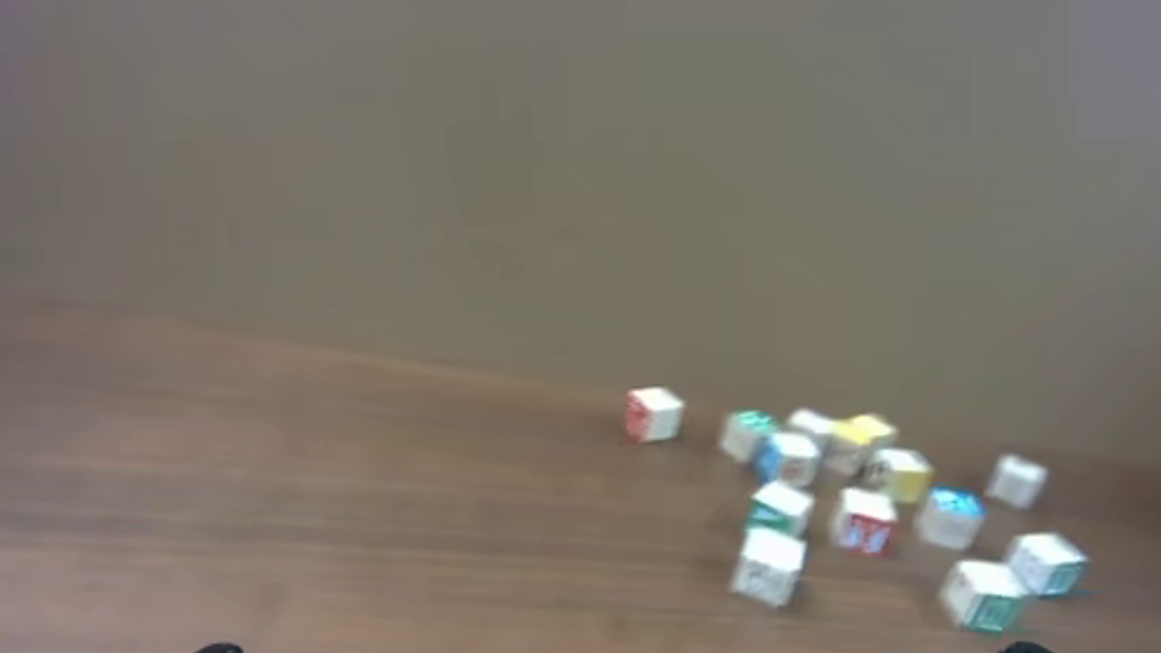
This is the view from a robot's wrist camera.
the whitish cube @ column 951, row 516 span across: 1.5 in
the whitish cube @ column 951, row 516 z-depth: 20.8 in
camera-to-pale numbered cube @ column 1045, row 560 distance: 19.6 in
